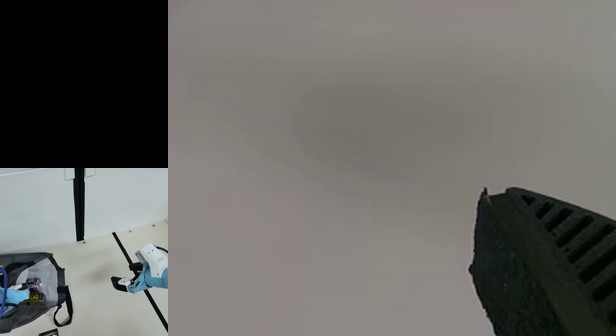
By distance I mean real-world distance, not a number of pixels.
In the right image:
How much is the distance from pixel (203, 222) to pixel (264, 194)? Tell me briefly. 3.3 centimeters or so.
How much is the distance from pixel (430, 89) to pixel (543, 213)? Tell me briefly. 20.7 centimeters or so.
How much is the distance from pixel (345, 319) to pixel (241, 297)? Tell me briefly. 4.9 centimeters or so.
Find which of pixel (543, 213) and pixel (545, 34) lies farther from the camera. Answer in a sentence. The more distant is pixel (545, 34).
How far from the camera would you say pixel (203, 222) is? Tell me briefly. 29.6 centimeters from the camera.
